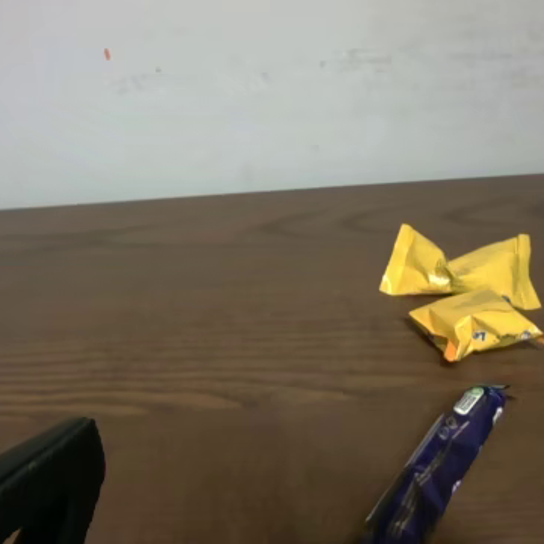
Increasing the gripper's distance from the shiny blue plastic snack packet requires a lateral move to the left.
best vertical move in the frame to get away from the shiny blue plastic snack packet: up
